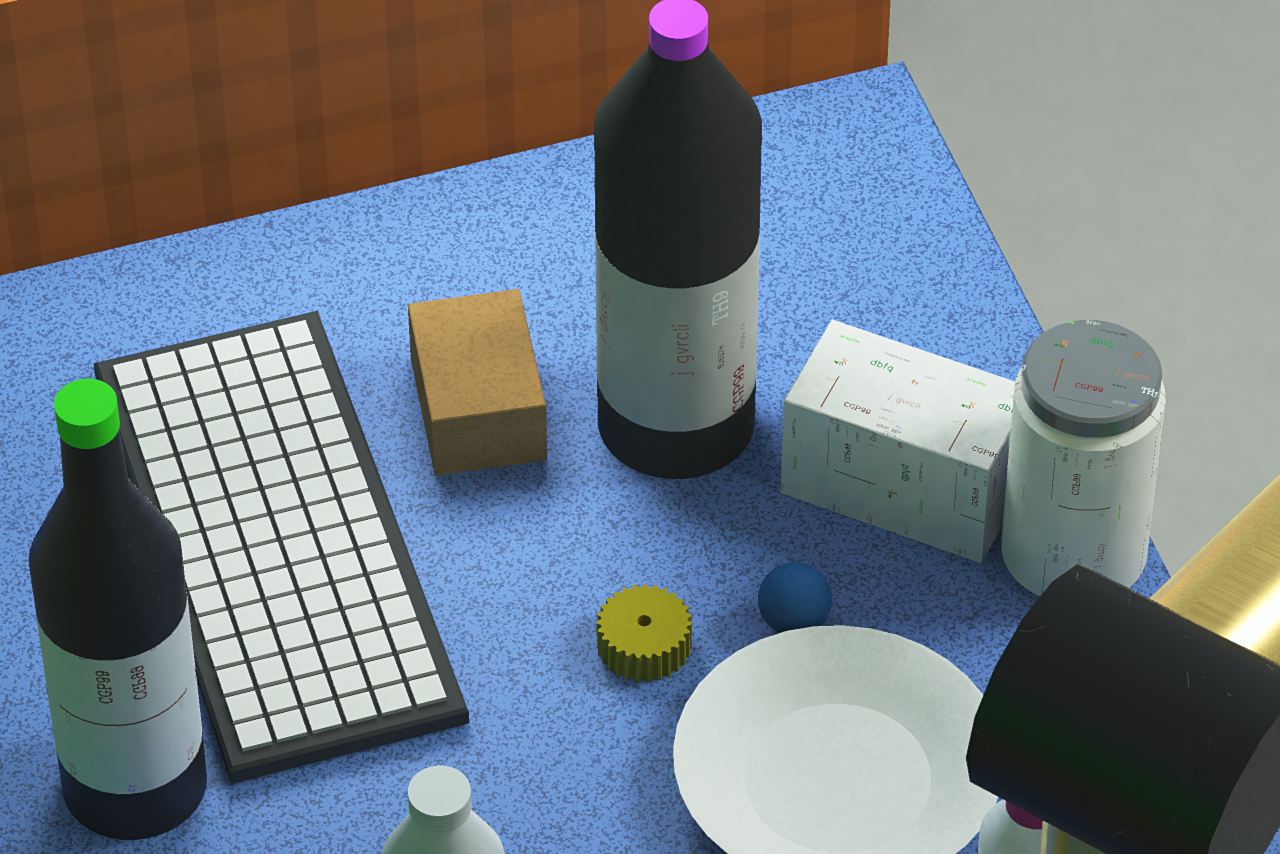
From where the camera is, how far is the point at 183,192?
291.5 centimetres

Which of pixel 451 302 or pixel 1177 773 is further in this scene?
pixel 451 302

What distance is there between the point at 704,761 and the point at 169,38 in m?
0.546

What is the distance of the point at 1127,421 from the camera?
2572 mm

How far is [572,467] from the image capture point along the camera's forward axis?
2.746 meters

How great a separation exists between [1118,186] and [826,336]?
1.317 m

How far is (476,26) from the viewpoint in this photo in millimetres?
2893

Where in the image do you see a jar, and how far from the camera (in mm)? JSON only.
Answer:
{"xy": [1083, 454], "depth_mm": 2581}

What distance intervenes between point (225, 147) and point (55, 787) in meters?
0.465

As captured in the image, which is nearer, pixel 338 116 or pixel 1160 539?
pixel 338 116

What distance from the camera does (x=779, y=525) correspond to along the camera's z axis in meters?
2.718

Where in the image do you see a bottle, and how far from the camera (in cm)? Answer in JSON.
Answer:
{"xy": [115, 635], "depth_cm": 245.2}

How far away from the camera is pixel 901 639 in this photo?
2.636 m

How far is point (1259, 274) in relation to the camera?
3919 mm

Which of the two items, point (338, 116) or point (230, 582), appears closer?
point (230, 582)

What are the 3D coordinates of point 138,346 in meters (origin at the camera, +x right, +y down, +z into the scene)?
(-0.283, -0.045, 2.806)

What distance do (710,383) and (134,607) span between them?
0.393 m

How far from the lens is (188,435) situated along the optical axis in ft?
8.987

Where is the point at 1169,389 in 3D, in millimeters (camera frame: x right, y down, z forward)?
(409, -29, 3840)
